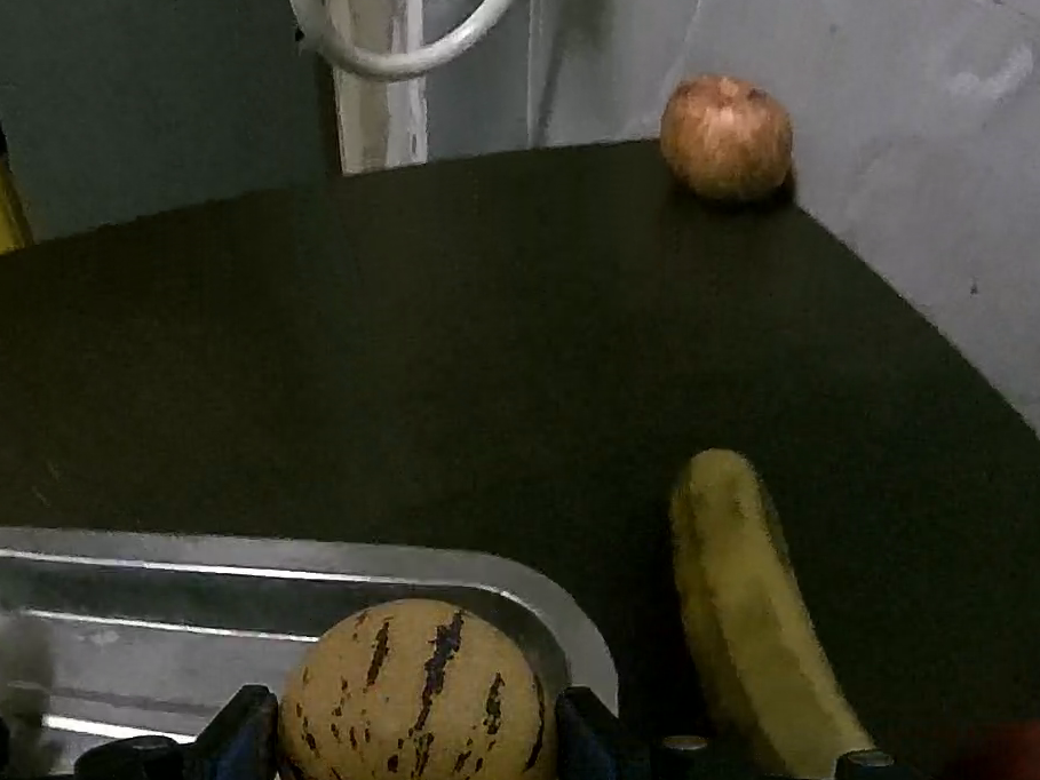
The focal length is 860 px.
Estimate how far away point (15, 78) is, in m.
0.827
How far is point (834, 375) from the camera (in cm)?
29.2
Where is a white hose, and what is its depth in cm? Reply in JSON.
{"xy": [474, 30], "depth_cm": 51.4}
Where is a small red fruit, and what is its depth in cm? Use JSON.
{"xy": [1026, 773], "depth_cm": 16.1}
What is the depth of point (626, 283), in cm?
33.0
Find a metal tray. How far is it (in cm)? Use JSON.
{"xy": [111, 634], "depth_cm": 22.6}
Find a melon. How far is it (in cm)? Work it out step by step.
Position in the image: (417, 722)
Edge pixels: (279, 729), (555, 729)
Size in the image = 555 - 279 = 276 px
True size ≈ 4.4 cm
Distance = focal length × true size / size in the image = 860 × 4.4 / 276 = 13.7 cm
